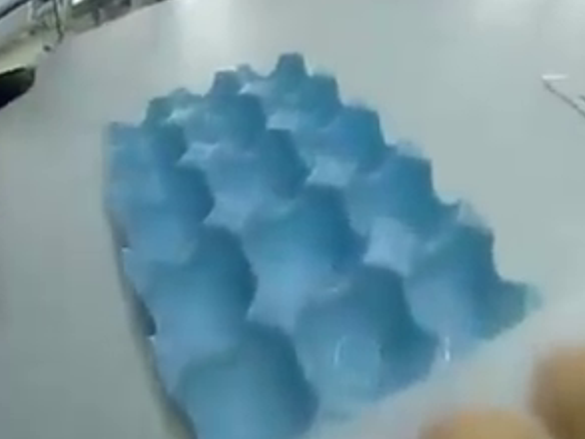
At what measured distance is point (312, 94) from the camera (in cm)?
25.7

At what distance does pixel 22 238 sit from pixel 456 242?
10.61 inches

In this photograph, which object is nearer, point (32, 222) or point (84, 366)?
point (84, 366)

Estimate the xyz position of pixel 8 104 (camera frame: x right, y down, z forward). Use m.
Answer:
(-0.347, -0.166, 0.424)

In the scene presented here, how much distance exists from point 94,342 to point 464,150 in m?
0.24

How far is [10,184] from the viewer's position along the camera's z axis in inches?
11.78

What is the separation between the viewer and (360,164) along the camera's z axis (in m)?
0.21

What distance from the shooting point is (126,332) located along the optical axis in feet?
0.62

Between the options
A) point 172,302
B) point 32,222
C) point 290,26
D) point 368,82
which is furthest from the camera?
point 290,26

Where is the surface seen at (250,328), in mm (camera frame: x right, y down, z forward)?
(-16, 39, 148)

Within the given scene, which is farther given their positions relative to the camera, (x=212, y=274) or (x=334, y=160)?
(x=334, y=160)

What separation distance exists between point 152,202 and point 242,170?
0.156 ft

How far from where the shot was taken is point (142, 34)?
0.47 m

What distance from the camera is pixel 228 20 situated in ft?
1.46

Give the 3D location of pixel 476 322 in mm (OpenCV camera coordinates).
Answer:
(69, 37, 145)

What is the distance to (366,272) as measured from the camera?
15.9 centimetres

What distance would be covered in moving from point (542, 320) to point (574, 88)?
29.4cm

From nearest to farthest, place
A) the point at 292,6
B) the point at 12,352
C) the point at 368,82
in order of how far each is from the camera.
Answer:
the point at 12,352 → the point at 368,82 → the point at 292,6

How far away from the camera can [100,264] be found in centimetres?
22.2

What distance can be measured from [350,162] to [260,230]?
66mm

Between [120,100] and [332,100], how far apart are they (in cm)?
20.5

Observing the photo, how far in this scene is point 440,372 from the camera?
0.13m

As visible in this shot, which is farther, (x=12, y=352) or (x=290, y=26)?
(x=290, y=26)
